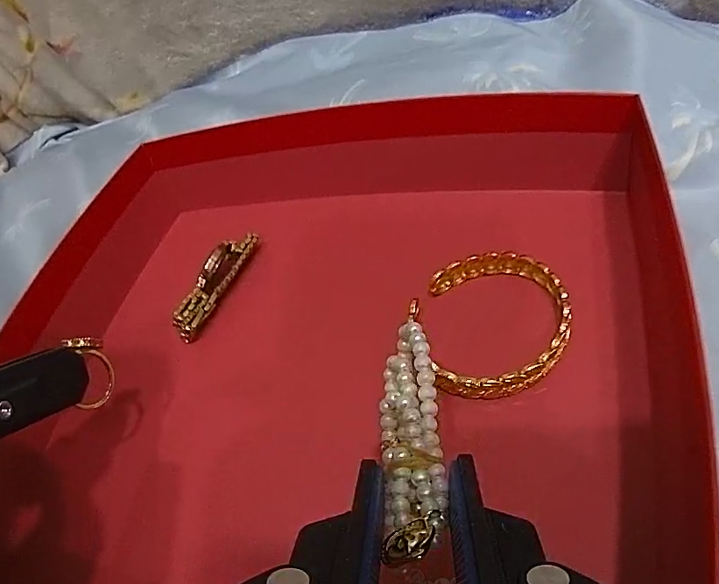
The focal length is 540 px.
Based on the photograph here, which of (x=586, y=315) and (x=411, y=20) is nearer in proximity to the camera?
(x=586, y=315)

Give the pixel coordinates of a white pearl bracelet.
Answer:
[410,386]

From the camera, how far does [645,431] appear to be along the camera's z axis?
0.141 metres

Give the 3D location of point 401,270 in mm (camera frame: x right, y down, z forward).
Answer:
(17, -8, 215)

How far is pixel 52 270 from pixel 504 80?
0.762ft

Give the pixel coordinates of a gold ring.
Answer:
(90,369)

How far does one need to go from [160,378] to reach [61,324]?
0.057 metres

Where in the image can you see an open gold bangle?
(506, 327)

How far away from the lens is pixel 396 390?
141 mm

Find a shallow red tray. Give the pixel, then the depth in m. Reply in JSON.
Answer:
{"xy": [662, 243], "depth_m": 0.144}

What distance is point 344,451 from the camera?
16.8 cm

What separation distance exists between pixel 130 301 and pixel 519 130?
19.6cm

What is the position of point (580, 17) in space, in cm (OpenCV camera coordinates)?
(12.3, -16.5, 27.1)

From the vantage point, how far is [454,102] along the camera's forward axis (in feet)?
0.684

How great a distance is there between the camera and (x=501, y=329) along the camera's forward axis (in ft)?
0.598

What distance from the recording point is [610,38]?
0.247 m

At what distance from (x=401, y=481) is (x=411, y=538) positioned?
15 millimetres

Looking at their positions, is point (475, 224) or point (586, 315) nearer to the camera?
point (586, 315)

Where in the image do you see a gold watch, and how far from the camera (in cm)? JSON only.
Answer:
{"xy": [216, 285], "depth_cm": 22.9}

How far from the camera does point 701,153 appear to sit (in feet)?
0.651

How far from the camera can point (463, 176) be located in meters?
0.232
